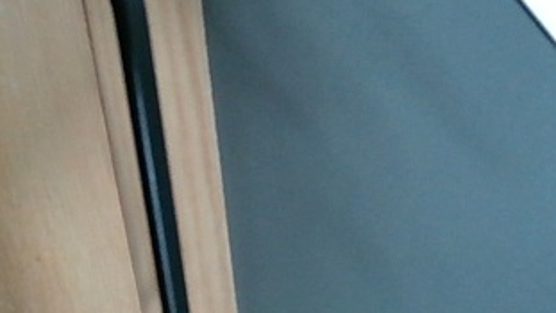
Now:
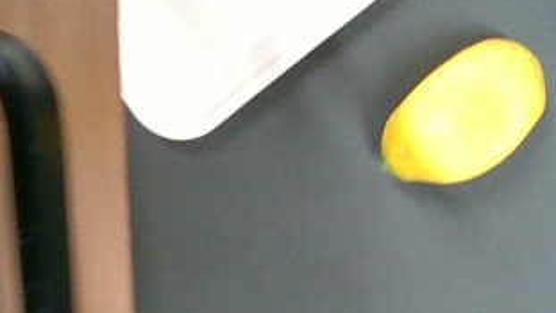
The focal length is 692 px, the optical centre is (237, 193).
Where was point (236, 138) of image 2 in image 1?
out of view
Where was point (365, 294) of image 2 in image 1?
out of view
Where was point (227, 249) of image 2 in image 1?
out of view
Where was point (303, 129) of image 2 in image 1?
out of view
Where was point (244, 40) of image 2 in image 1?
out of view
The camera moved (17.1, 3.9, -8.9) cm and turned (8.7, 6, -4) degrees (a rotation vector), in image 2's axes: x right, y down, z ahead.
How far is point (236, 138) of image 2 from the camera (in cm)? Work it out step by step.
In image 1: out of view, so can't triangulate
Estimated depth ≈ 40.1 cm
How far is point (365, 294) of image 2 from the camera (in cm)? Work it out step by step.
In image 1: out of view, so can't triangulate
Estimated depth ≈ 39.9 cm
